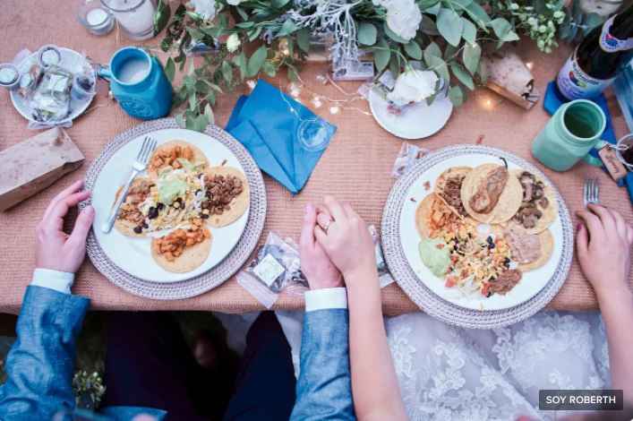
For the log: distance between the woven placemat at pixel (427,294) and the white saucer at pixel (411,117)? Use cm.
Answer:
32.0 cm
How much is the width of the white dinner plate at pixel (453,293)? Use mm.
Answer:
274 mm
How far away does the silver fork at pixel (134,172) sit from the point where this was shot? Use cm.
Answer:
101.0 cm
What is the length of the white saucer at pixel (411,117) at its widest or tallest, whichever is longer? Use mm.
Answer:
139 mm
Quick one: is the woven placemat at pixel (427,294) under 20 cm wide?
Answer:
no
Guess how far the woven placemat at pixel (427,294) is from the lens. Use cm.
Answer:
96.4 cm
